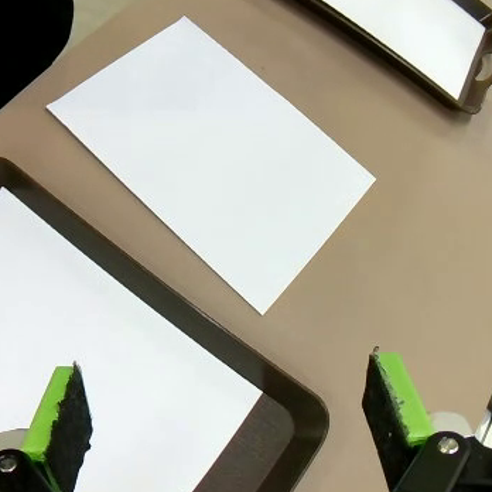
What's the end-to-end length of the paper seen at (x=253, y=187)?
Approx. 28.9cm
camera to the paper seen at (x=253, y=187) distance pls
Approx. 50.7cm
